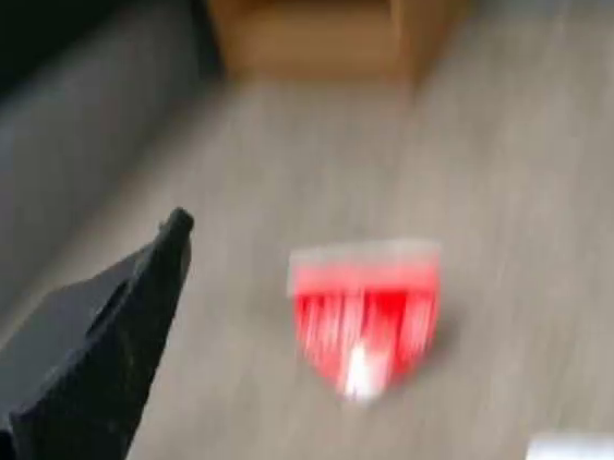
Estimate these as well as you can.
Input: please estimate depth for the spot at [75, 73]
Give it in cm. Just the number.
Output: 85.3
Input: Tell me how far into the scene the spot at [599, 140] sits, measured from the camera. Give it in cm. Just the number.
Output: 61.7
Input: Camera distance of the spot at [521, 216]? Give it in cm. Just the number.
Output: 57.2
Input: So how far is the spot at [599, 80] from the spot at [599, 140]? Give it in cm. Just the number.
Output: 12.1
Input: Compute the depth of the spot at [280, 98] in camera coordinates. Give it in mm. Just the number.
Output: 915
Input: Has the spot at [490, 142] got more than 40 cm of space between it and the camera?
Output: Yes
